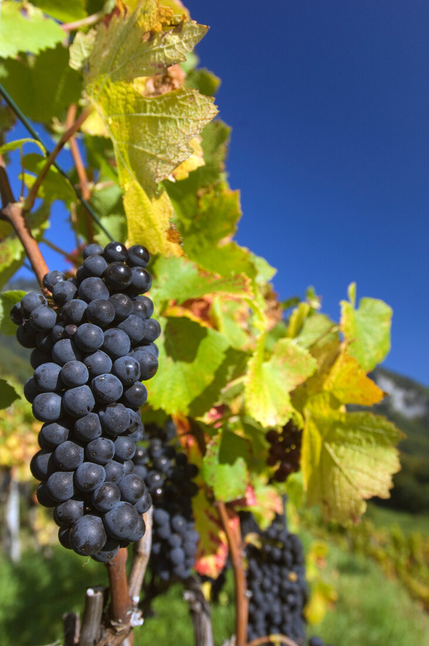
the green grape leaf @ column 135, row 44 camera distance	0.225 m.
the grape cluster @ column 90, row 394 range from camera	0.200 m.
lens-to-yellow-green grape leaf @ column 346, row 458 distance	0.334 m.
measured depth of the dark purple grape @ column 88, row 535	0.183 m.
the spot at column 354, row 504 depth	0.324 m.
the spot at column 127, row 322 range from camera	0.218 m.
